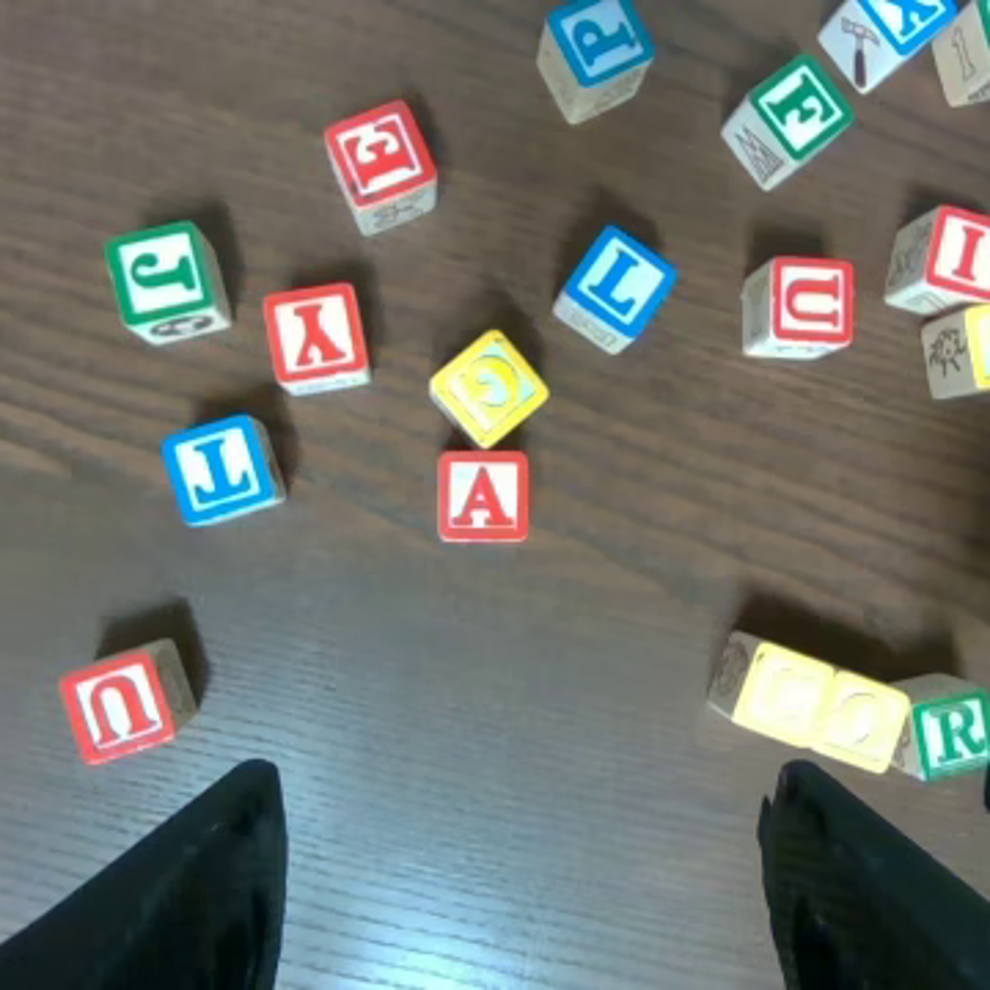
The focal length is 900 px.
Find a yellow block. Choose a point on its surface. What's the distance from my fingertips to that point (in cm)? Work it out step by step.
Where the fingertips would meet: at (508, 811), depth ~ 9.5 cm
Yellow block: at (490, 389), depth ~ 30.4 cm
Ahead = object depth - fingertip depth = 30.4 - 9.5 = 20.9 cm
Right of the fingertips ~ -0.8 cm
Down from the fingertips ~ -7.0 cm
Distance = sqrt(ahead**2 + right**2 + down**2) = sqrt(20.9**2 + (-0.8)**2 + (-7.0)**2) = 22.1 cm
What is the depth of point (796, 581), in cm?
34.5
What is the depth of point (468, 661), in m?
0.331
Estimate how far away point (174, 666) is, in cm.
31.1
